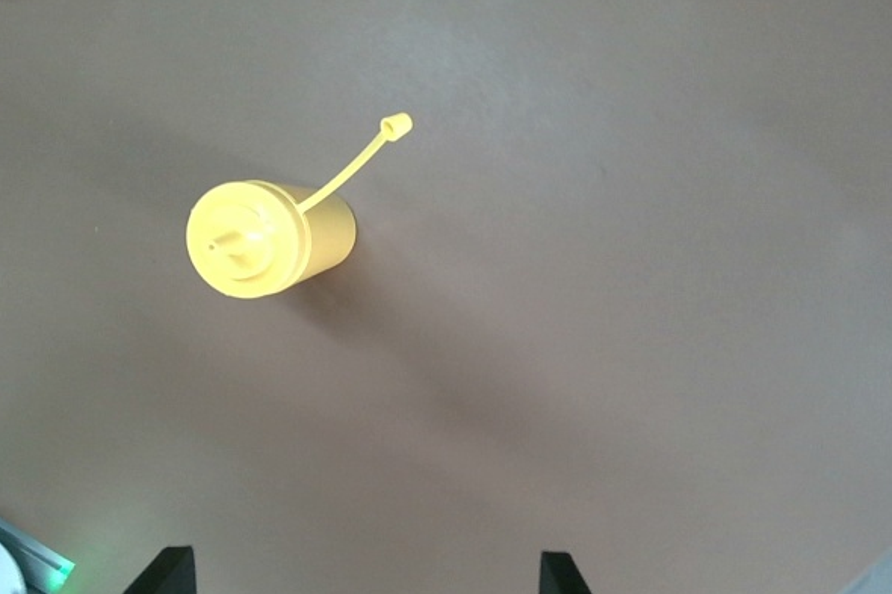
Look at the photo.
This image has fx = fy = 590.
fingertips to the yellow squeeze bottle: 8 in
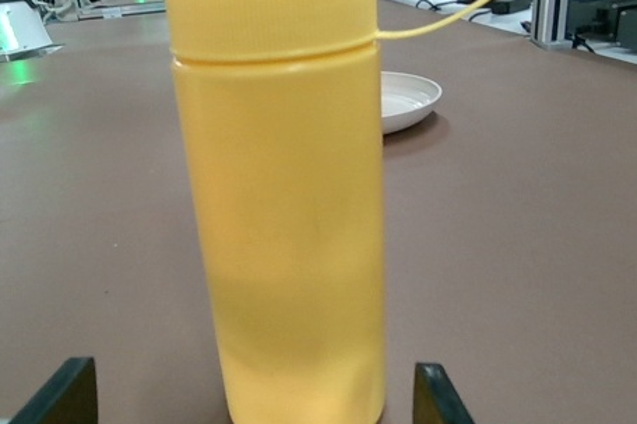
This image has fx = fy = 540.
fingertips to the bottle at x=274, y=70: 4 in
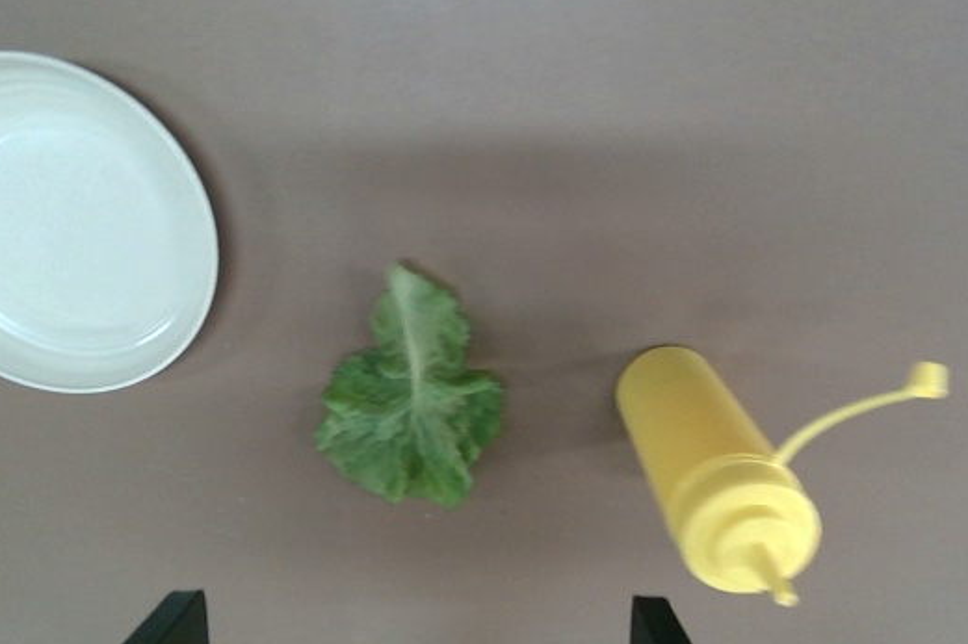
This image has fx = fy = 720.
fingertips to the cream plate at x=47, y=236: 15 in
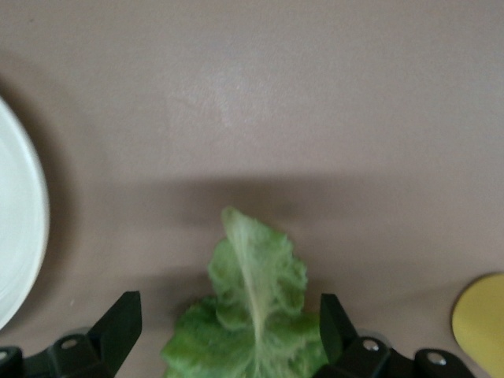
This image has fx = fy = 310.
fingertips to the cream plate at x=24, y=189: 6 in
